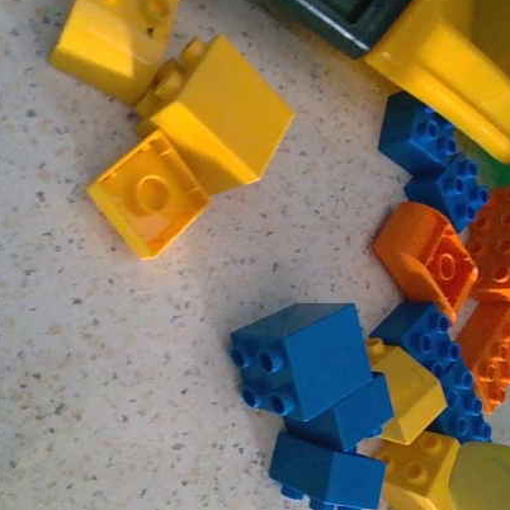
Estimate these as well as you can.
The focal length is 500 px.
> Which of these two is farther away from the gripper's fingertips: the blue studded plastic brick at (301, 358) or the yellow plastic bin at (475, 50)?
the yellow plastic bin
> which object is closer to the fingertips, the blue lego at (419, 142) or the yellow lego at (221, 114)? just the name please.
the yellow lego
